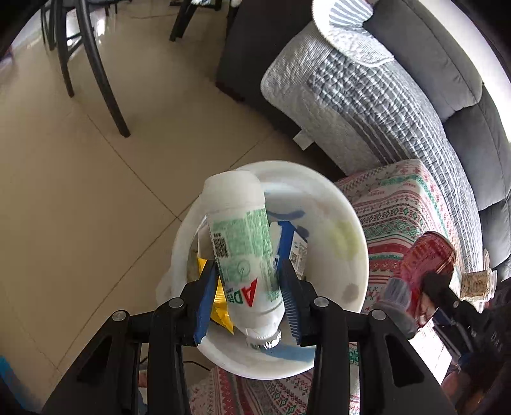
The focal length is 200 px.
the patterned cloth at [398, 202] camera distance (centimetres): 25.9
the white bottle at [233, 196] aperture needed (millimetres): 32
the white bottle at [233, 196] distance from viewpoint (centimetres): 10.8
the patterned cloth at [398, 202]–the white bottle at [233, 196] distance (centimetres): 29.8
